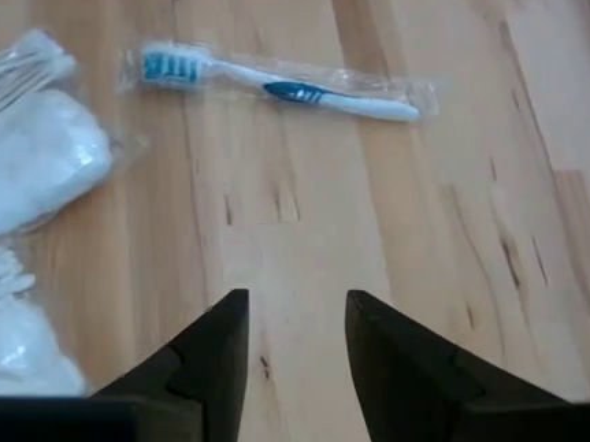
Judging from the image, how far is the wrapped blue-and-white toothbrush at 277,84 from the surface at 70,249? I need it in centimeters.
Approximately 13.8 cm.
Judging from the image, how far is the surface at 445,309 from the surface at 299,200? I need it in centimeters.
Approximately 9.9 cm.
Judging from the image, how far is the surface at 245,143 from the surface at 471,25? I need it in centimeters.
Approximately 18.8 cm.
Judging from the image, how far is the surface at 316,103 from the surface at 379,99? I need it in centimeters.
Approximately 4.1 cm.
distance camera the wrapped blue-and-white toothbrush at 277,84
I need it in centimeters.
Approximately 24.7 cm.
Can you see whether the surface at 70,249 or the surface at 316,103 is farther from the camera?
The surface at 316,103.
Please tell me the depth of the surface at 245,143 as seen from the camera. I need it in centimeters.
Approximately 23.9 cm.
